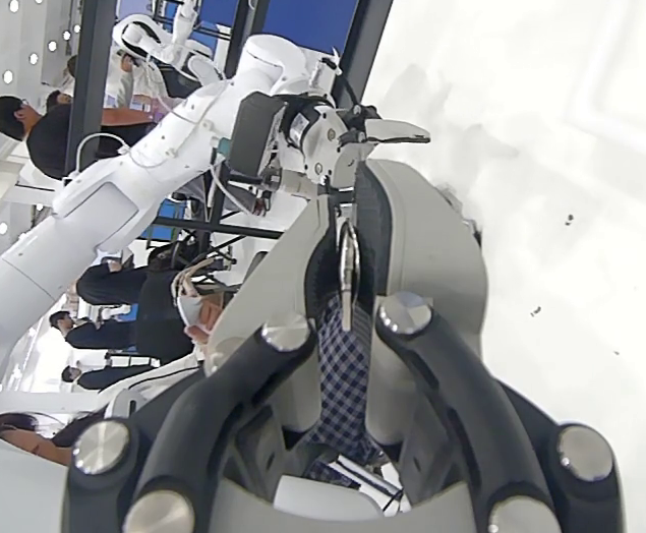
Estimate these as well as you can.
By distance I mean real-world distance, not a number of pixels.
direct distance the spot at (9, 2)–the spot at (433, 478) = 278 inches
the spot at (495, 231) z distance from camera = 18 inches
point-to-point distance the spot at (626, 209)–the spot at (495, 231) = 6 inches
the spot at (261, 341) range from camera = 3 inches
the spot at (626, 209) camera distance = 13 inches
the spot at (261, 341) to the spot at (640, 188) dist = 13 inches
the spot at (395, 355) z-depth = 3 inches
